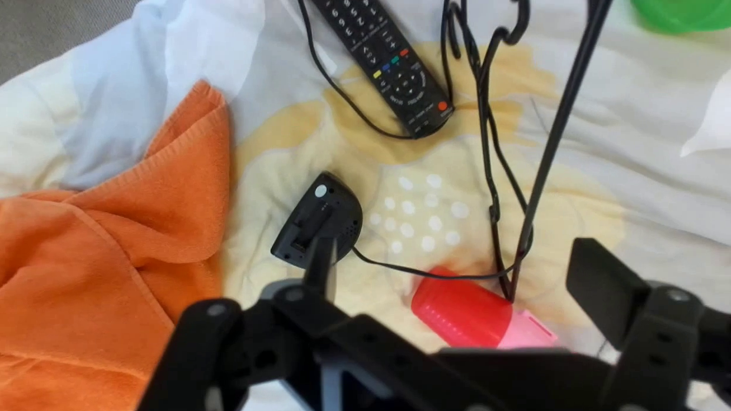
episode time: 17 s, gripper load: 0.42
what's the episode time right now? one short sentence The episode time is 17 s.
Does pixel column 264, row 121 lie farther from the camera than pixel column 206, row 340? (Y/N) Y
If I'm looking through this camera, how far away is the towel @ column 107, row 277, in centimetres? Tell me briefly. Somewhere near 41.2 centimetres.
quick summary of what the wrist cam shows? A black gripper is over patterned fabric with an orange cloth, a remote control, a black half-round device with a cord, a red and pink item, and some black cords or wire-like pieces.
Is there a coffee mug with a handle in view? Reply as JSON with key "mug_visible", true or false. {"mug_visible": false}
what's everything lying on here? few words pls A patterned bed sheet or cover
